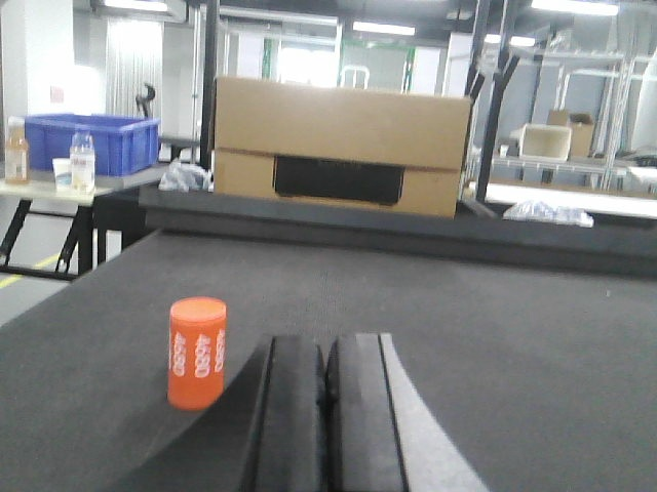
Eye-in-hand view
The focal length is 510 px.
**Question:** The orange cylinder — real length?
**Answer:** Roughly 0.09 m.

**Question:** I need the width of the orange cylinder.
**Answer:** Close to 0.04 m.

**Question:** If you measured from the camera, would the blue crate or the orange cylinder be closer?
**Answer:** The orange cylinder, I think.

